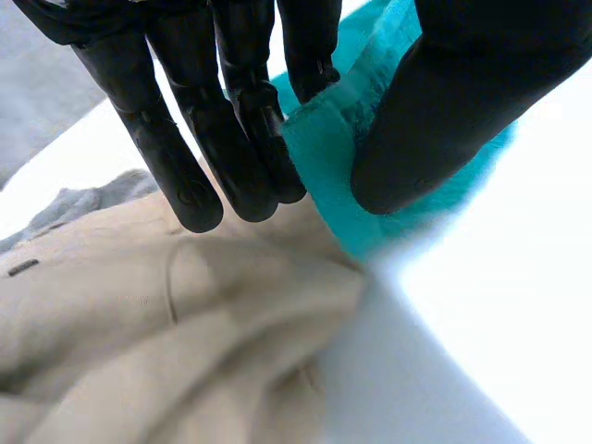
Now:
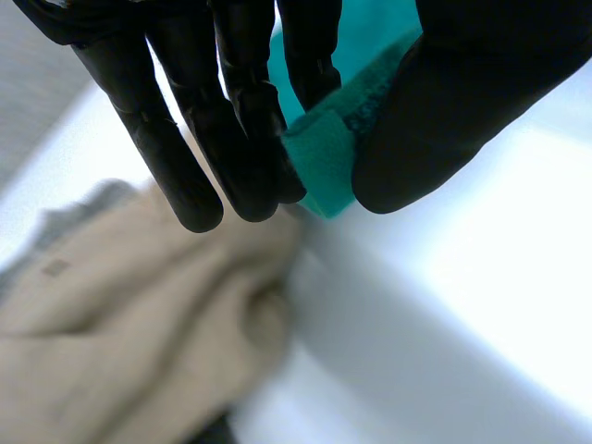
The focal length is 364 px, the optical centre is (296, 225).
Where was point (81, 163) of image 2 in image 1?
[112, 142]
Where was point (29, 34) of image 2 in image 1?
hidden
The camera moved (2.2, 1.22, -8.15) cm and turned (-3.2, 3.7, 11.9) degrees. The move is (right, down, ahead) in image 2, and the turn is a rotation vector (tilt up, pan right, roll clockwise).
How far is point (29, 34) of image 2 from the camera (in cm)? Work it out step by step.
In image 1: hidden, so can't triangulate
Estimated depth ≈ 61.3 cm
